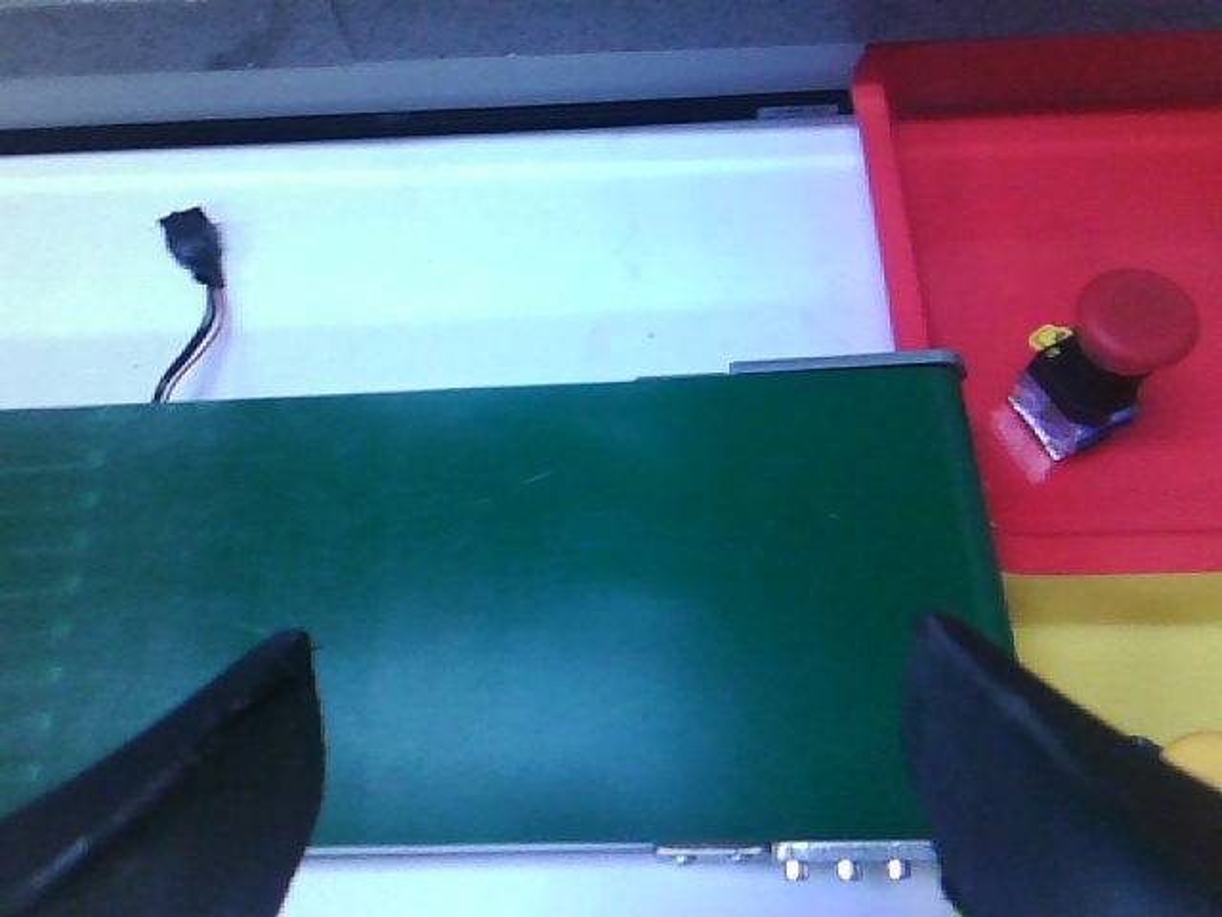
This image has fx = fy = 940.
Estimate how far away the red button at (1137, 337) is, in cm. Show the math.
Real size ≈ 3.7 cm
Endpoints: (1137, 270), (1137, 375)
Size in pixels = 375 − 270 = 105 px
Depth = focal length × real size ÷ size in pixels = 940 × 3.7 ÷ 105 = 33.1 cm
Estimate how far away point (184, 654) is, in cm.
29.3
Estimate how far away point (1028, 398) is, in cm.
36.7
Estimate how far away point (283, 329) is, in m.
0.421
